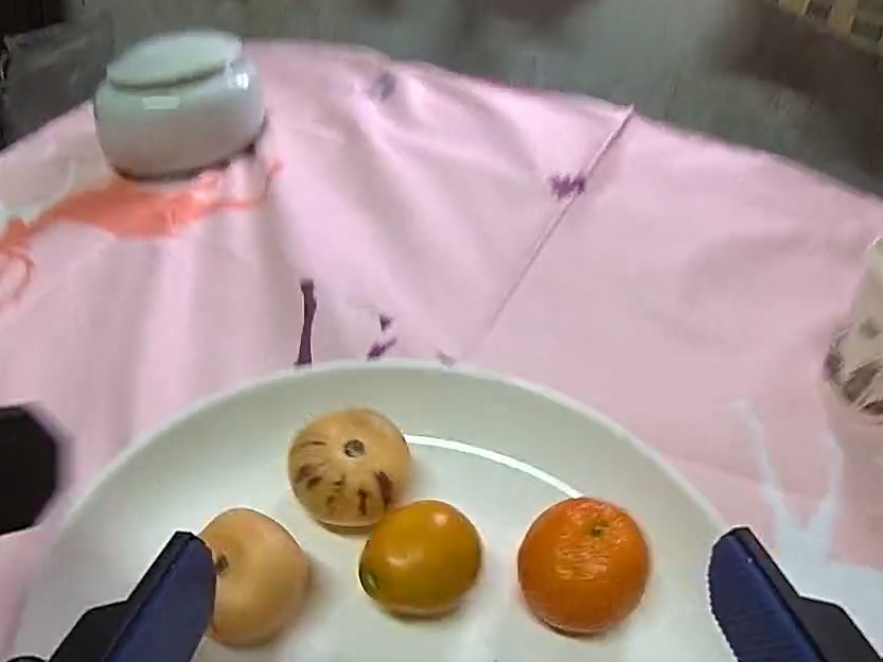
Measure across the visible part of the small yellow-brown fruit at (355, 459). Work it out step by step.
Physical size ≈ 4.4 cm
Edges: (305, 508), (392, 425)
Apparent size = √((392 - 305)² + (508 - 425)²) = 120 px
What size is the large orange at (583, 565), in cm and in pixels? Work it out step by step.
Physical size ≈ 4.3 cm
Edges: (517, 565), (648, 565)
Apparent size = 648 - 517 = 131 px
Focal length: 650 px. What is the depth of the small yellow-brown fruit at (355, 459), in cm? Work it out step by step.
Distance from the camera = focal length × physical size / apparent size = 650 × 4.4 / 120 = 23.8 cm
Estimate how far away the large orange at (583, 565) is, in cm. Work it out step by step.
Distance from the camera = focal length × physical size / apparent size = 650 × 4.3 / 131 = 21.3 cm
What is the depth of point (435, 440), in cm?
26.2
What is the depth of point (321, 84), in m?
0.56
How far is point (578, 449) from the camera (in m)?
0.25
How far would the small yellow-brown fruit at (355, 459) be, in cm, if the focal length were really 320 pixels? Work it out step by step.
Distance from the camera = focal length × physical size / apparent size = 320 × 4.4 / 120 = 11.7 cm
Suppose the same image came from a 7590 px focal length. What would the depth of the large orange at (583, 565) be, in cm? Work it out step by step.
Distance from the camera = focal length × physical size / apparent size = 7590 × 4.3 / 131 = 249.1 cm
